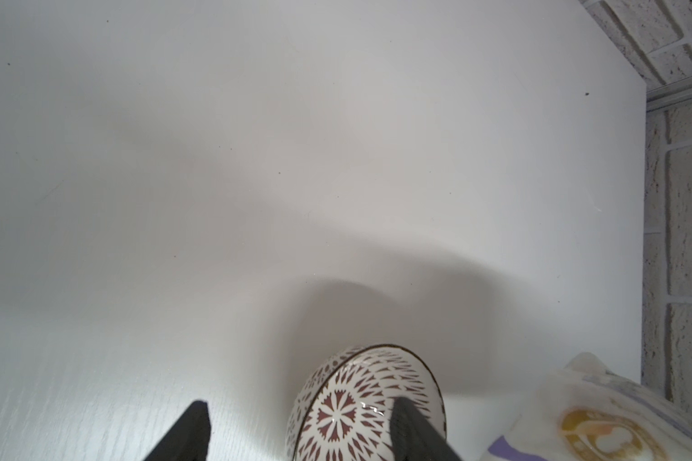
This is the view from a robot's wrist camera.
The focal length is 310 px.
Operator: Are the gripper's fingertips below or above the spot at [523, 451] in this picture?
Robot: above
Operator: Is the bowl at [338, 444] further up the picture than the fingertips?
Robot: no
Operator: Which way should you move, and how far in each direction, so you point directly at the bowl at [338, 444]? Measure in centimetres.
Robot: right: 2.3 centimetres; down: 12.2 centimetres
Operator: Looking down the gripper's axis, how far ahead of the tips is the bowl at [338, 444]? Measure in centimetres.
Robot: 6.0 centimetres
